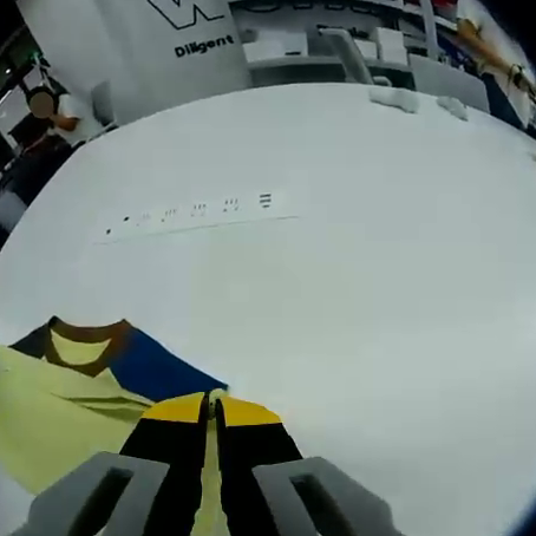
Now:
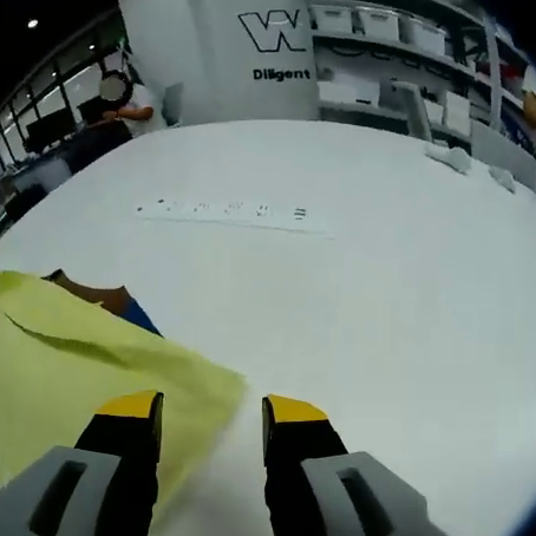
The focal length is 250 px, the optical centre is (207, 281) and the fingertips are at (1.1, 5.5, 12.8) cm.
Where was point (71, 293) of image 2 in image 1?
[73, 341]
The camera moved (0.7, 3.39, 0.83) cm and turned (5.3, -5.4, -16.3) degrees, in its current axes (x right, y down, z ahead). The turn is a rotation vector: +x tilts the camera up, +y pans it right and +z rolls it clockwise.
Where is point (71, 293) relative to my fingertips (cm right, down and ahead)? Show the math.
Match in image 1: (73, 341)
Lens distortion: large, but it has little effect on this depth
Corrected for the turn = (73, 341) rotated by (-5.3, 5.4, 16.3) degrees = (85, 326)
Shift in y = 326 - 293 = 33 px
Pixels from centre = 326 - 281 = 45 px
Depth = (focal length × move down - pixels from centre × move ahead) / shift = (250 × 3.39 - 45 × 0.83) / 33 = (847.5 - 37.35) / 33 = 810.15 / 33 = 24.6 cm
Right of the camera ≈ -15.0 cm
Down from the camera ≈ 1.3 cm
From the fingertips = (right, down, depth) - fingertips = (-15.0, 1.3, 24.6) - (1.1, 5.5, 12.8) = (-16.1, -4.2, 11.8) cm
Is that point where the fingertips would close? no
